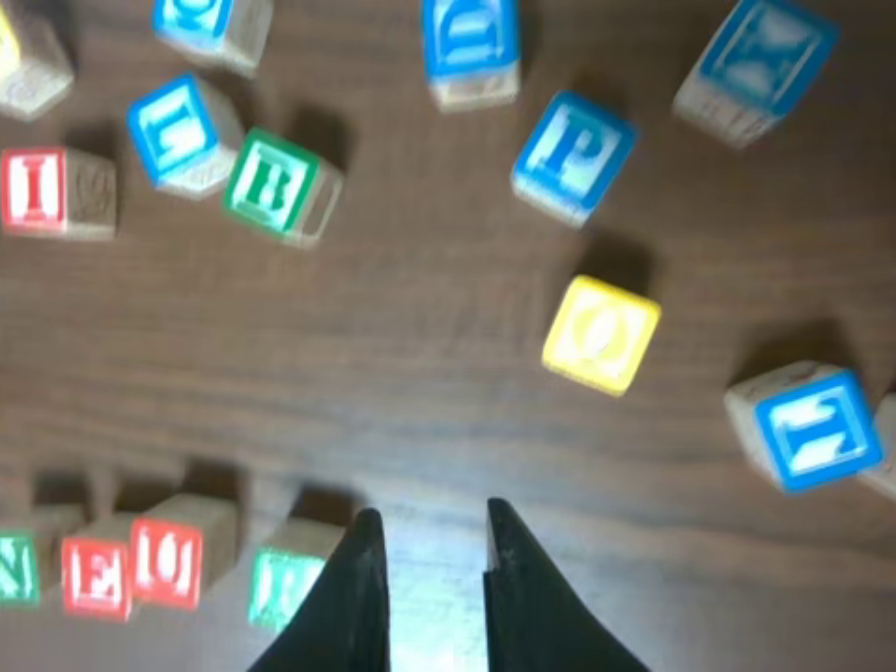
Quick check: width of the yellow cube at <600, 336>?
29 mm
